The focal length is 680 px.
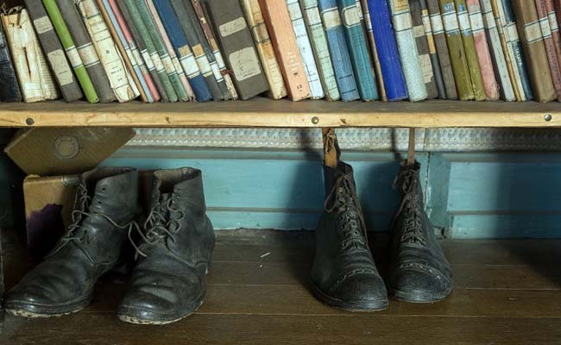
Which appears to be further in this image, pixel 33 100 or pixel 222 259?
pixel 222 259

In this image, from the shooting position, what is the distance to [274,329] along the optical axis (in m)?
1.28

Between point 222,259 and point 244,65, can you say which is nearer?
point 244,65

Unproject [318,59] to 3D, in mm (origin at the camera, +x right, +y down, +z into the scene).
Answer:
(73, -217, 1303)

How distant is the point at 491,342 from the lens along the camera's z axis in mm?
1237

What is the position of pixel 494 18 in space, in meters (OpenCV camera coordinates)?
(0.40, -0.29, 1.29)

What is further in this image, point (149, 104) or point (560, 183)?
point (560, 183)

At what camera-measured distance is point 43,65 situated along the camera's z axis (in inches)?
51.6

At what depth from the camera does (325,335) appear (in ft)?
4.14

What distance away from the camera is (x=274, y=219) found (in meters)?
1.74

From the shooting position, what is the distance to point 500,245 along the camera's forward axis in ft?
5.49

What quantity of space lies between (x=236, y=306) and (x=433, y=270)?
0.41m

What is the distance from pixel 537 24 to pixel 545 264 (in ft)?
1.93

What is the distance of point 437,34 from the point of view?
1303 mm

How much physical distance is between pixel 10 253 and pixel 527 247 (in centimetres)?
124

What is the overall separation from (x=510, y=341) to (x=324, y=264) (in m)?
0.39

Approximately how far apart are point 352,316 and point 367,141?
504mm

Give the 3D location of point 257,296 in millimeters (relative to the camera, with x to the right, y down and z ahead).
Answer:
(-47, 257, 1415)

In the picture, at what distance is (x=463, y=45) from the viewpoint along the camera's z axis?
1299 mm

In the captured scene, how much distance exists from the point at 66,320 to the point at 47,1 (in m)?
0.60

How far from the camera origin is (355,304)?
4.32 feet
